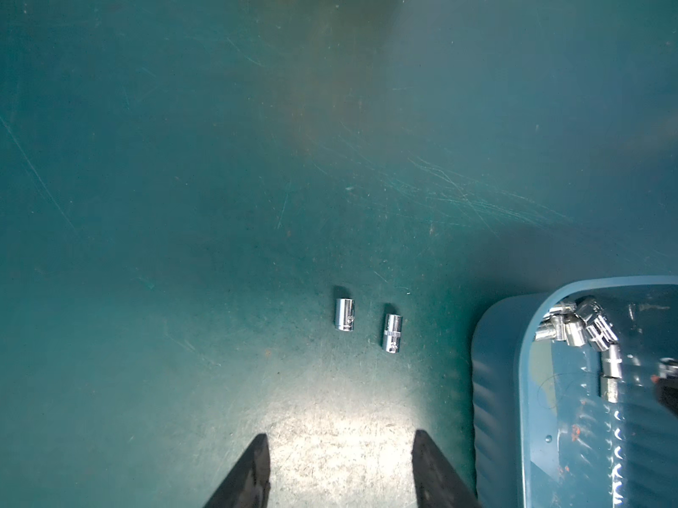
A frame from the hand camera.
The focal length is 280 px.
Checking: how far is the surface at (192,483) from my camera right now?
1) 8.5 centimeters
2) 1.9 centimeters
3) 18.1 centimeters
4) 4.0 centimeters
3
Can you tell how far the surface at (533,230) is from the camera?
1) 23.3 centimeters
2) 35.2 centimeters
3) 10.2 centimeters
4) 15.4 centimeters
1
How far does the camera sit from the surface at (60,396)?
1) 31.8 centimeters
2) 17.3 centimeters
2
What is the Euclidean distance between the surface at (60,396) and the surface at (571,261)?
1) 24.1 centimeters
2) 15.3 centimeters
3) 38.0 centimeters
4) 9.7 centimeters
3
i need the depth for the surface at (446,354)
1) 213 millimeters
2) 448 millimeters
1
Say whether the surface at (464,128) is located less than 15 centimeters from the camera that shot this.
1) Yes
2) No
2
